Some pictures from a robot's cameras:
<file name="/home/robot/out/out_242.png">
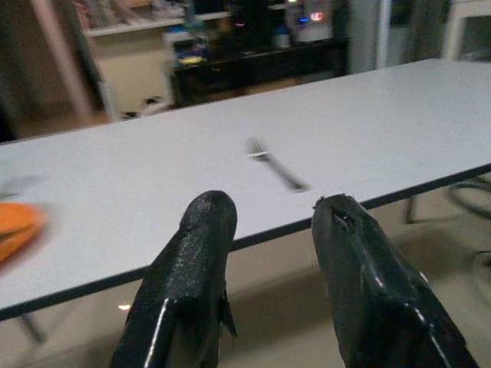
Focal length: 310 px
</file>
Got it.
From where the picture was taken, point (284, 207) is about 35.7 centimetres away.
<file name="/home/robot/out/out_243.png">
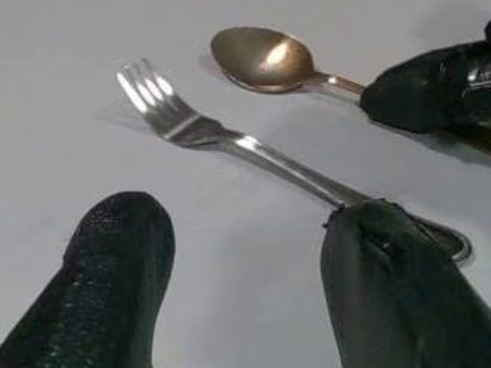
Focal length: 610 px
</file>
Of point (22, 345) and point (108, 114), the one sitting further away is point (108, 114).
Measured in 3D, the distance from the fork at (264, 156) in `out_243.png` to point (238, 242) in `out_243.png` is 5.3 centimetres.
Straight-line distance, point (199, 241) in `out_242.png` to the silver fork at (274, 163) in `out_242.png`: 40.0 centimetres.
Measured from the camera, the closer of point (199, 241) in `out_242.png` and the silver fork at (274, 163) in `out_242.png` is point (199, 241) in `out_242.png`.
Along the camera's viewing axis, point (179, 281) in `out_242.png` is 5.8 centimetres out.
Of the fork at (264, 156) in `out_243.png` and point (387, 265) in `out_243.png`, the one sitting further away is the fork at (264, 156) in `out_243.png`.
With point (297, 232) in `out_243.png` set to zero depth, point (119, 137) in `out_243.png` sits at 5.3 centimetres.
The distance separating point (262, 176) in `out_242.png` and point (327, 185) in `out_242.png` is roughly 9.0 centimetres.
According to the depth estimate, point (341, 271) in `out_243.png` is 9.3 centimetres from the camera.
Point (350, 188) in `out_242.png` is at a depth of 37.9 centimetres.
